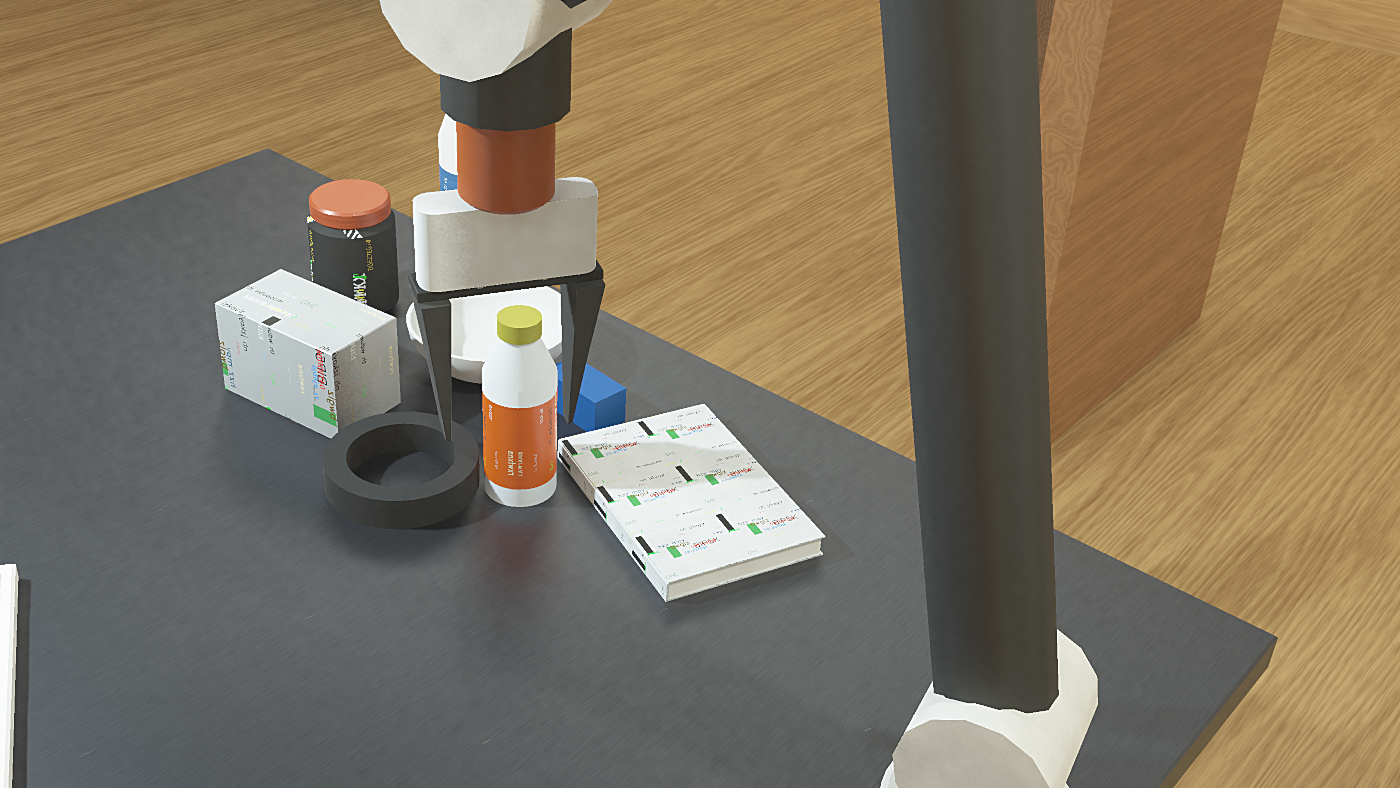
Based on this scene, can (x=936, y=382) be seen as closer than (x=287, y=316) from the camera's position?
Yes

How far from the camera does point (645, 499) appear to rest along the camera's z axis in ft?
3.64

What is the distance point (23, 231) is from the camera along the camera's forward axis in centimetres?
285.9

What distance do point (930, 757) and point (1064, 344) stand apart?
1618mm

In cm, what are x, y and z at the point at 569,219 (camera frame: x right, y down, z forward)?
(-6.7, -8.9, 82.4)

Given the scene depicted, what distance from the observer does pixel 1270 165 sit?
340.7cm

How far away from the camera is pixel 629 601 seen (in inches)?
41.14

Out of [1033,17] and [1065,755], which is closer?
[1033,17]

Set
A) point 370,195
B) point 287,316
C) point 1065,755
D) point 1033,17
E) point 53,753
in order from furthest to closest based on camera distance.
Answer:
point 370,195 → point 287,316 → point 53,753 → point 1065,755 → point 1033,17

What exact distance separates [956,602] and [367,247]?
672 millimetres

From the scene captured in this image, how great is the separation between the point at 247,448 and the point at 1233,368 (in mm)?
1969

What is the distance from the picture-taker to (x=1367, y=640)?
2.14 m

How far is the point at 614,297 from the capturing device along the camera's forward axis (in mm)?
2783

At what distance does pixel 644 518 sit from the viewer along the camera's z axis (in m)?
1.09

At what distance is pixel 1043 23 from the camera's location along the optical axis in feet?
11.42

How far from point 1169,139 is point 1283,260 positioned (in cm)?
80.9

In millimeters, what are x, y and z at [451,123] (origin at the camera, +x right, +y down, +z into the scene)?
(-197, -215, 1279)
